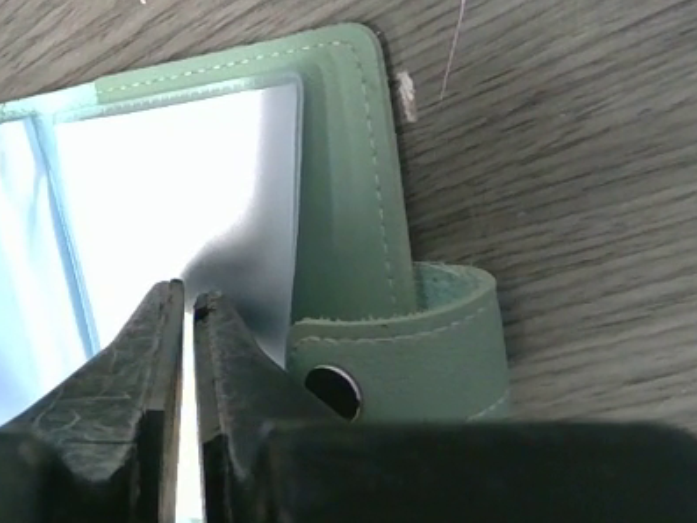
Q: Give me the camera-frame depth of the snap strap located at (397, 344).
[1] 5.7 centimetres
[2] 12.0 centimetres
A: [2] 12.0 centimetres
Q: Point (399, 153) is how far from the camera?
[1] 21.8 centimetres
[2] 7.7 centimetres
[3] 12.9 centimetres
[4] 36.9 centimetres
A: [3] 12.9 centimetres
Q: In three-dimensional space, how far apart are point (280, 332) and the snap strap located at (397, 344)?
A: 2.9 centimetres.
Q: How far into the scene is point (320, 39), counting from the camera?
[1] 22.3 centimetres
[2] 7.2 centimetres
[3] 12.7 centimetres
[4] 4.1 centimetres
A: [3] 12.7 centimetres
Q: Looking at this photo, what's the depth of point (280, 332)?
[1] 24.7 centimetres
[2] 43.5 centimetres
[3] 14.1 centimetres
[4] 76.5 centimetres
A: [3] 14.1 centimetres
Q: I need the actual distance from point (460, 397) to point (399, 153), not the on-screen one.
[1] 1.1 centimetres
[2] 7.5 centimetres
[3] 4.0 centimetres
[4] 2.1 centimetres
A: [3] 4.0 centimetres
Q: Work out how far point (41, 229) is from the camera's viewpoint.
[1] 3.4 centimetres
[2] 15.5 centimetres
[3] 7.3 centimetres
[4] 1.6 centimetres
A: [2] 15.5 centimetres
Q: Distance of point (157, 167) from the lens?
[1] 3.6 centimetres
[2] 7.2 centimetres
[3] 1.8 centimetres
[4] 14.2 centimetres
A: [4] 14.2 centimetres
